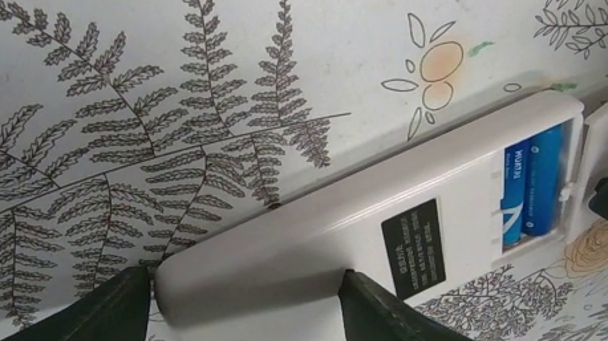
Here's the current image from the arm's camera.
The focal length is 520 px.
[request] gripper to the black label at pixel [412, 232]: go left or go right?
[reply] Right, as far as I can tell.
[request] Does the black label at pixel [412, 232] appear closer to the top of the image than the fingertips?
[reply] Yes.
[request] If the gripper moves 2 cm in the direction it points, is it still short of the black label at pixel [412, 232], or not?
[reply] No.
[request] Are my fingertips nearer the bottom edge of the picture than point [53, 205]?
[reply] Yes.
